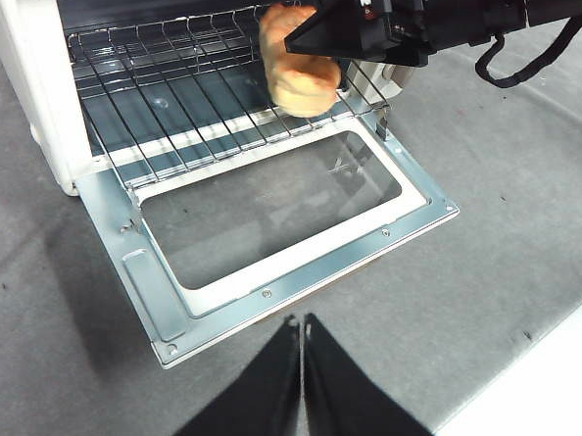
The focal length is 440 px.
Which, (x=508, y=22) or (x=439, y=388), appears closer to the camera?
(x=508, y=22)

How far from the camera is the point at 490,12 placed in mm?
267

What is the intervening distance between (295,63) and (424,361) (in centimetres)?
26.6

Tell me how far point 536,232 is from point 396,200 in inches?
7.40

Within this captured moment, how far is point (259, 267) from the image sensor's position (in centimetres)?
33.9

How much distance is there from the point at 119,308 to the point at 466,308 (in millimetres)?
302

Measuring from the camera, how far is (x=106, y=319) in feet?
1.096

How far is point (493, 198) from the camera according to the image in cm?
49.7

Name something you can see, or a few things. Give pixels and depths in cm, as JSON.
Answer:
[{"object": "open door", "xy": [276, 231], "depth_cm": 40.9}]

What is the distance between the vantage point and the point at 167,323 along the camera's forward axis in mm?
298

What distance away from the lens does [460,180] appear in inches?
19.71

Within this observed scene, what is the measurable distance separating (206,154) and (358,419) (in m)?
0.342

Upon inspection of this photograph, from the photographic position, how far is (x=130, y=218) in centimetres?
33.1

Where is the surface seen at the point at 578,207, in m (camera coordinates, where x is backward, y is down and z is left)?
(-0.520, -0.013, -0.340)

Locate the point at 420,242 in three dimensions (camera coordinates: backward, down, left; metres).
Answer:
(-0.441, 0.024, -0.130)

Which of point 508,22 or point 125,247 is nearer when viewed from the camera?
point 508,22

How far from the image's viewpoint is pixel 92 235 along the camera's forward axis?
36.8 cm

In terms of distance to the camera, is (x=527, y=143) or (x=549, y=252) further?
(x=527, y=143)
